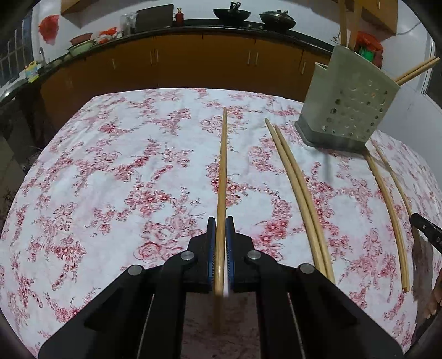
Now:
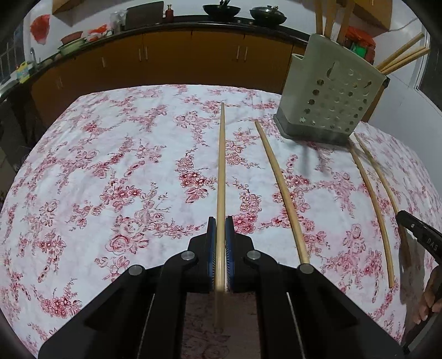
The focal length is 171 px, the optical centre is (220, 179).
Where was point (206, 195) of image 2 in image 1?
[240, 201]
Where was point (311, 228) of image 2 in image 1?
[336, 232]
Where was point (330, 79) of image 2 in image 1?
[351, 89]
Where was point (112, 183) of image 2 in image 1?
[138, 187]
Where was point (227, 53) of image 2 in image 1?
[238, 58]
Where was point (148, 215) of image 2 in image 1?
[180, 221]
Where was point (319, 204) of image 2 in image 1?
[342, 210]
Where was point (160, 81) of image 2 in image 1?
[174, 84]
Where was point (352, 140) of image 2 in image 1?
[367, 148]
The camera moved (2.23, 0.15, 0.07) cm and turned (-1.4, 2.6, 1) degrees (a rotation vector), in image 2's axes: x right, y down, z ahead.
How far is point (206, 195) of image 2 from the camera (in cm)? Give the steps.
In image 1: (240, 201)
Lens distortion: small
Without the rotation = (240, 201) rotated by (1.4, -2.6, -1) degrees = (232, 196)
Parallax in x = 232 - 206 = 26 px
Pixels from centre = 232 - 220 = 12 px
Depth = (focal length * move right - pixels from centre * move ahead) / parallax = (171 * 2.23 - 12 * 0.07) / 26 = (381.33 - 0.84) / 26 = 380.49 / 26 = 14.6 cm
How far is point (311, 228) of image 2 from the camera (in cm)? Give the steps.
In image 1: (336, 232)
Lens distortion: too large to triangulate
Depth by eye ~ 13.5 cm
